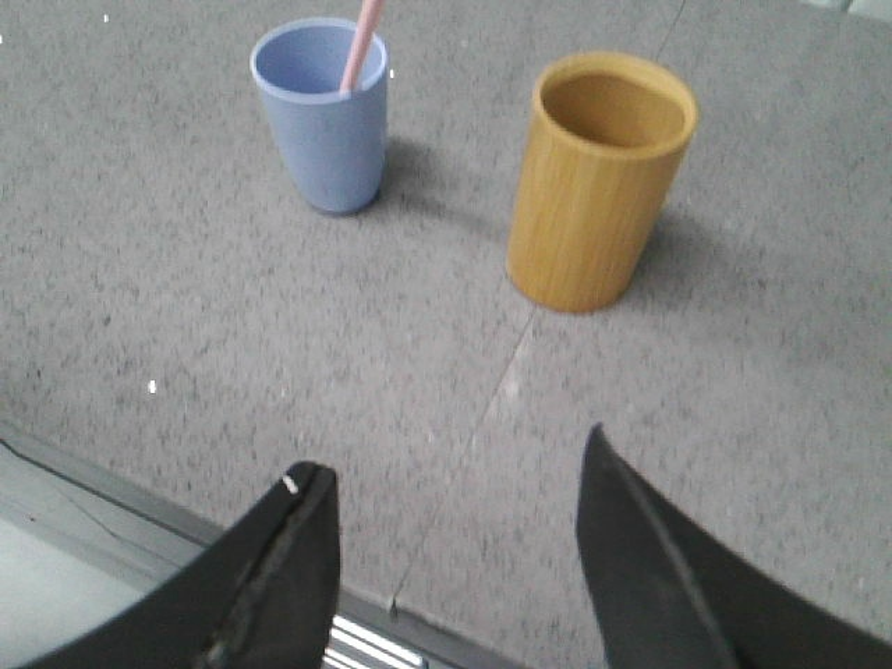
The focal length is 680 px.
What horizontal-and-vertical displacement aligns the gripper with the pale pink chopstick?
left 4.7 cm / up 7.6 cm
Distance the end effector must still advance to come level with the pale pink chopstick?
28.7 cm
